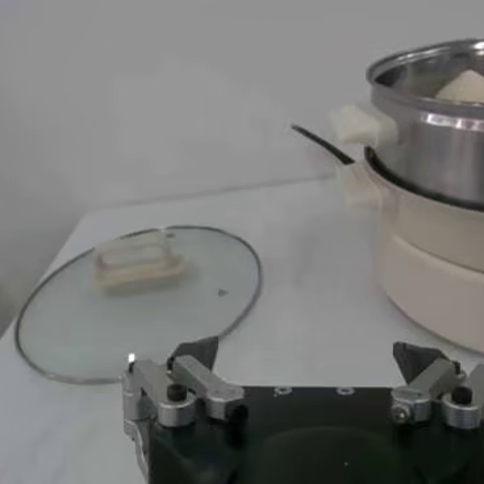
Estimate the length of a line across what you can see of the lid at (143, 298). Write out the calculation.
Physical span ≈ 27.4 cm
Edge pixels: (19, 348), (256, 254)
Apparent span = √((256 - 19)² + (348 - 254)²) = 255 px
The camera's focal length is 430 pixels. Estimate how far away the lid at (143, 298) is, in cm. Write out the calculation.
Distance = focal length · physical span / apparent span = 430 · 27.4 / 255 = 46.2 cm
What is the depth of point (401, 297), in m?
0.406
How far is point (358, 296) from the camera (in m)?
0.461
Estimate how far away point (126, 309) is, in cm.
47.2
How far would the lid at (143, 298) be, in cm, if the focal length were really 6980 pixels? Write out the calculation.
Distance = focal length · physical span / apparent span = 6980 · 27.4 / 255 = 750.0 cm
